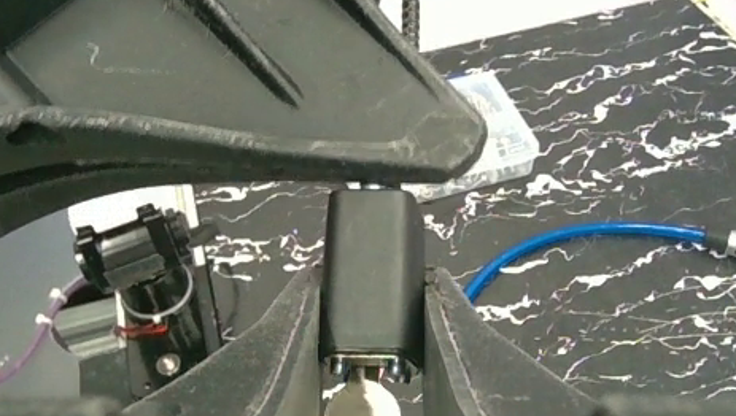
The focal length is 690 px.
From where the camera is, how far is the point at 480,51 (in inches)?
34.73

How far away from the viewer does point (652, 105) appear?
799 mm

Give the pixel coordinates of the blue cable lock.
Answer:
(608, 229)

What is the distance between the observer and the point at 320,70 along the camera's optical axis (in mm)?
128

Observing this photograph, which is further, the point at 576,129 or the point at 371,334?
the point at 576,129

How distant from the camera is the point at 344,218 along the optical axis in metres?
0.127

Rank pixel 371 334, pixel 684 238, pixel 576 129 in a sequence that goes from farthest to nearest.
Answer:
pixel 576 129
pixel 684 238
pixel 371 334

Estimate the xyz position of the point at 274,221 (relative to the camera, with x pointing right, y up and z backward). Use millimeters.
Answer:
(-97, -14, -718)

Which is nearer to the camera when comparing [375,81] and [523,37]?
[375,81]

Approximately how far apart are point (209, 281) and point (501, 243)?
28.7 centimetres

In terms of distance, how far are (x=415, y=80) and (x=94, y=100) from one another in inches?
2.30

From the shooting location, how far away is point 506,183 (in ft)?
2.404

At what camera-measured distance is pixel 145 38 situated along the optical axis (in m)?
0.127

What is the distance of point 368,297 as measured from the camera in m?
0.122

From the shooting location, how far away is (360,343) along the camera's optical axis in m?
0.119

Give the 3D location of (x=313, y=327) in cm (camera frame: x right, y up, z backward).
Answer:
(-0.9, -2.0, -11.4)

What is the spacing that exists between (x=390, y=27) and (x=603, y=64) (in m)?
0.793

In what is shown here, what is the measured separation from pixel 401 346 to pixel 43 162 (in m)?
0.071
